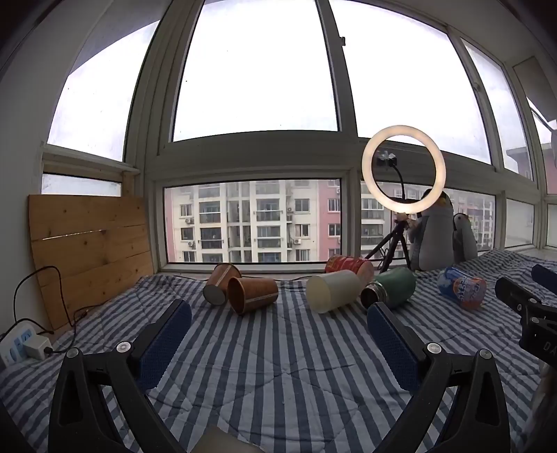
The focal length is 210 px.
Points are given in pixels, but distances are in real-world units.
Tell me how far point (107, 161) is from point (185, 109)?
34.9 cm

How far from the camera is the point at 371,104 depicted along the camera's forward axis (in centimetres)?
64.8

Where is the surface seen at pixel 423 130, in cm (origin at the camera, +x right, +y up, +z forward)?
(59.4, 44.1, 65.7)

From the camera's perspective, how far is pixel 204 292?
42.9 cm

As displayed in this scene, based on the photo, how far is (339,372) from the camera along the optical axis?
221 millimetres

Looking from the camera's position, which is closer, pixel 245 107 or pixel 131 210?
pixel 131 210

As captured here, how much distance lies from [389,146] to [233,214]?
584mm

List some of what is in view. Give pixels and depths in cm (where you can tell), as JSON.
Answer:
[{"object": "wooden board", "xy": [90, 254]}, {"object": "power strip", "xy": [20, 343]}, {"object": "green flask", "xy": [391, 287], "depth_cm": 35.7}, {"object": "blue-orange cup", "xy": [461, 287], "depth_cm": 31.8}, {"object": "white cup", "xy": [332, 290], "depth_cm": 37.5}, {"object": "striped quilt", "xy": [279, 355], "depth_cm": 26.7}]

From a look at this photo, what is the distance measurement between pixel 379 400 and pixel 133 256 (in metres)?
0.696

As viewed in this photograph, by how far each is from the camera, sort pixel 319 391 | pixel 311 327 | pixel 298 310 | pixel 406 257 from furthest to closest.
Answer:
1. pixel 406 257
2. pixel 298 310
3. pixel 311 327
4. pixel 319 391

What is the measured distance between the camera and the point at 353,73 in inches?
24.74

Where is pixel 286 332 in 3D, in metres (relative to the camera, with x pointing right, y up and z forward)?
(0.011, -0.154, 0.328)

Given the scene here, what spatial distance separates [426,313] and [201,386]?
40.3 centimetres

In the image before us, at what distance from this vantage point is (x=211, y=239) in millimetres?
743

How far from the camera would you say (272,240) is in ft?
2.431

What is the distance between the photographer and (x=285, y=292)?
0.497m

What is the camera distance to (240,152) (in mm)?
632

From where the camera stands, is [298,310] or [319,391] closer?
[319,391]
